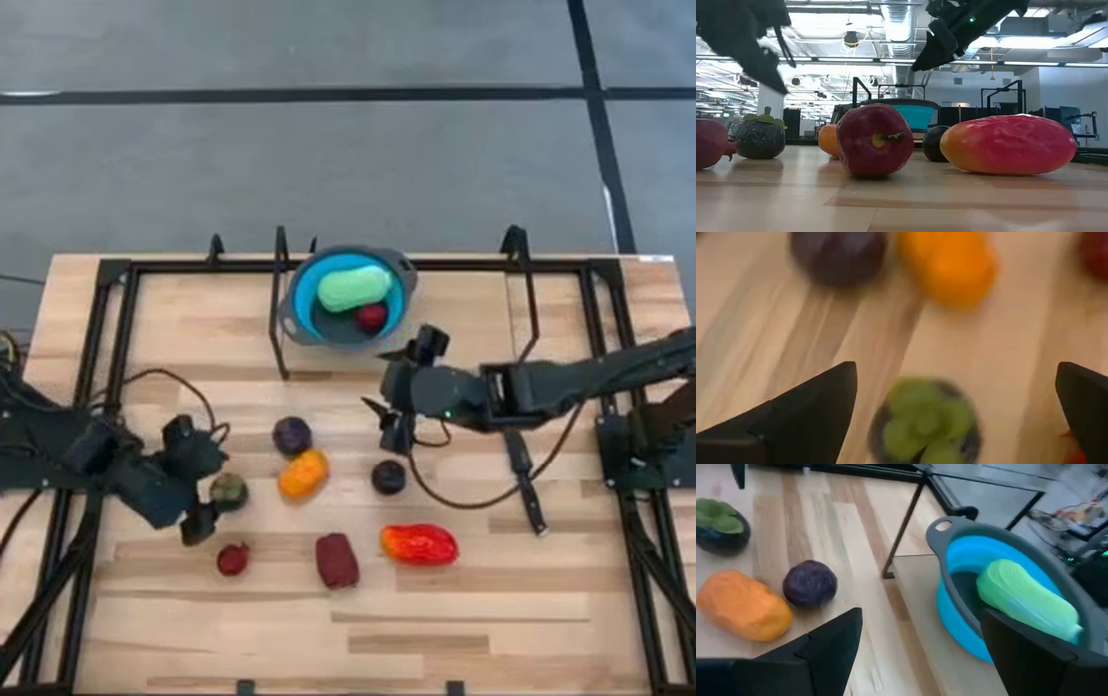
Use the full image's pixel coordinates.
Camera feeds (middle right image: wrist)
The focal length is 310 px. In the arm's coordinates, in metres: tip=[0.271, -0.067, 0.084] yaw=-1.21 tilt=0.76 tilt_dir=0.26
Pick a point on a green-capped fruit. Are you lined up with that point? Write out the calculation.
Green-capped fruit: at (925, 434)
Where the gripper would land if lowered straight down: (948, 396)
Error right in the picture ≈ -0.011 m
Error up in the picture ≈ -0.017 m
Picture right, in the arm's axes = (cos(yaw), sin(yaw)) = (cos(-1.21), sin(-1.21)) = (0.353, -0.936)
Picture up, in the arm's axes = (-sin(yaw), cos(yaw)) = (0.936, 0.353)
Move = error right · picture right + error up · picture up = -0.011 · (0.353, -0.936) + (-0.017) · (0.936, 0.353) = (-0.020, 0.004) m
Target = tip + move = (0.271, -0.067) + (-0.020, 0.004) = (0.251, -0.063) m
Distance to move = √((-0.020)² + 0.004²) = 0.02040 m
Lined up (within 0.02 m)? 0.02040 ≥ 0.02, so no
